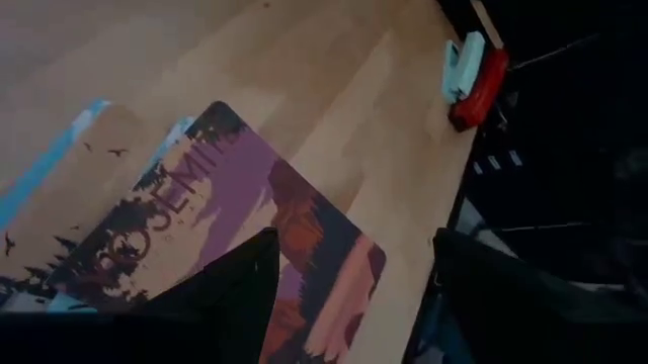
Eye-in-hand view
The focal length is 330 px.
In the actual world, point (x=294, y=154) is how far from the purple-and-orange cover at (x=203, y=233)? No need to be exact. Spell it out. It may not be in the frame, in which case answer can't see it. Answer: Thirteen centimetres.
